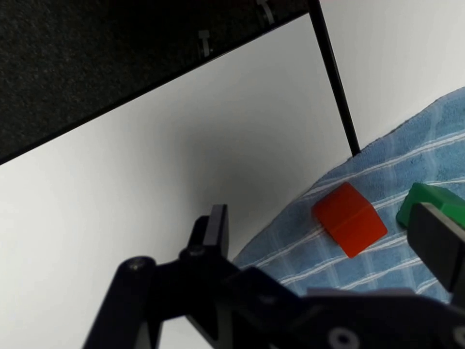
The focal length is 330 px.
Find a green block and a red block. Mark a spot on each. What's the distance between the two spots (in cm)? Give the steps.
Green block: at (458, 210), depth ≈ 35.4 cm
Red block: at (344, 212), depth ≈ 33.9 cm
Difference across the image ≈ 12.6 cm
Depth difference = 35.4 − 33.9 = 1.5 cm
Distance = √(difference across the image² + depth difference²) = √(12.6² + 1.5²) = 12.7 cm
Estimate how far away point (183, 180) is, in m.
0.338
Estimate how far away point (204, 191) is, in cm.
34.8
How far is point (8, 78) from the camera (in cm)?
91.7
